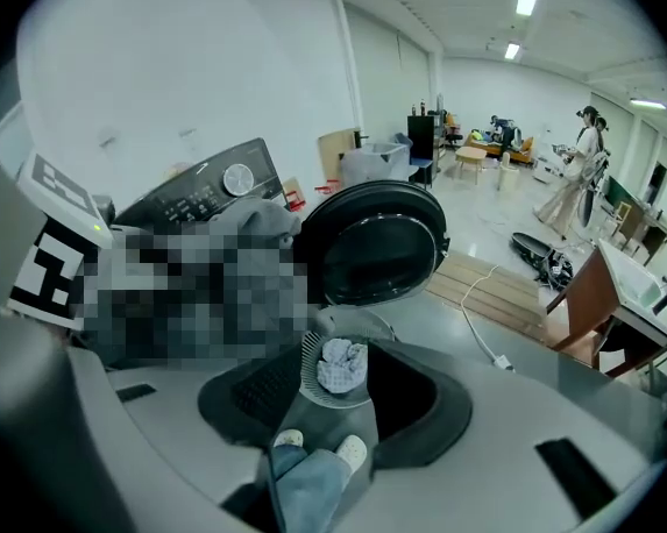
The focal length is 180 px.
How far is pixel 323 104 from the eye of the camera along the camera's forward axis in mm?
1143

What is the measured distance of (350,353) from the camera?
2.372 feet

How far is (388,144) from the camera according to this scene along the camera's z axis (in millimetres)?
1497

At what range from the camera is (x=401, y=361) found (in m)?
0.067

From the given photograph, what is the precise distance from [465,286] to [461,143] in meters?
5.189

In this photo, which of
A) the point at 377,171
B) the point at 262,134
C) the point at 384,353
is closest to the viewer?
the point at 384,353

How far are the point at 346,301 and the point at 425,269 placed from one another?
275mm

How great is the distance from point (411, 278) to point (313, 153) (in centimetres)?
132.0

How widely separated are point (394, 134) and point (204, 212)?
3.037 m

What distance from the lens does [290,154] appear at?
1161 mm

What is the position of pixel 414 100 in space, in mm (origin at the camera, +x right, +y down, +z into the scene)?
(1568, -3171, 2363)

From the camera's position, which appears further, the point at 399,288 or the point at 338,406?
the point at 399,288

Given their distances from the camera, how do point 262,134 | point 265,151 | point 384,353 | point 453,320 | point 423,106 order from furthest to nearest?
point 423,106, point 262,134, point 453,320, point 265,151, point 384,353

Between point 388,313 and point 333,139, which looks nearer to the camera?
point 388,313

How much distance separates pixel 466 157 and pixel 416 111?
3.728 ft

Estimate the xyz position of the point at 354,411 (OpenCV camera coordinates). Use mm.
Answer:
(79, 566, 579)

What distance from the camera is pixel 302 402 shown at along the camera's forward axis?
0.638 metres

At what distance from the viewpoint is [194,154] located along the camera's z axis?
47.6 cm

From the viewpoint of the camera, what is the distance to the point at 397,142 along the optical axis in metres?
2.094

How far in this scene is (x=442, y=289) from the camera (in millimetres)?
994

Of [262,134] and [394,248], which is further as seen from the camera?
[262,134]

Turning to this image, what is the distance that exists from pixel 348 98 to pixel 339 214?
5.860 ft

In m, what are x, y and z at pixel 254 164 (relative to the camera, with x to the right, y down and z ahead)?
(-0.172, -0.217, 0.324)
